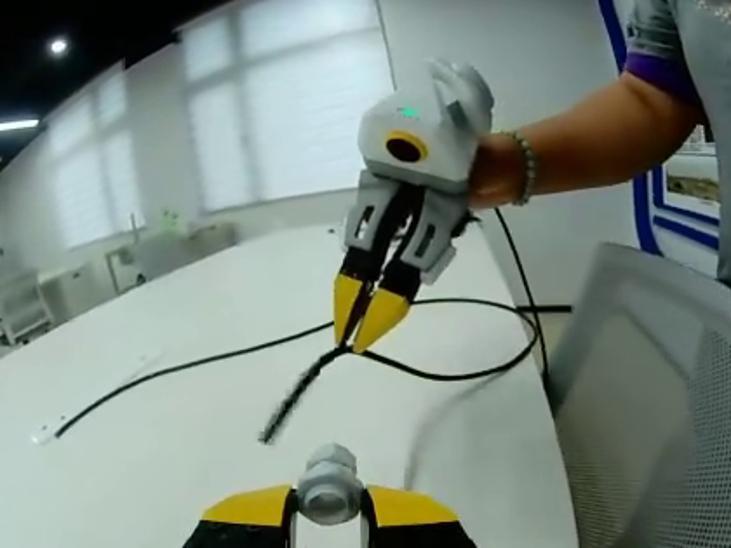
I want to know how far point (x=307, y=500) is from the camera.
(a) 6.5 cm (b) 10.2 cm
(b) 10.2 cm
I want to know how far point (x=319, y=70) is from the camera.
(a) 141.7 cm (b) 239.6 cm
(b) 239.6 cm
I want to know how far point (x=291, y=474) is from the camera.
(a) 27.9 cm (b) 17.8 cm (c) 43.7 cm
(a) 27.9 cm
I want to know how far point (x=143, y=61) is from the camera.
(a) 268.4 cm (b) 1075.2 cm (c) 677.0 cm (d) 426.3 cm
(a) 268.4 cm
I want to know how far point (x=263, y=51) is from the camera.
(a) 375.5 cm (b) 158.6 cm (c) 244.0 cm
(c) 244.0 cm
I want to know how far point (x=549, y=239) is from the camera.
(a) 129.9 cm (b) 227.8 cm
(b) 227.8 cm
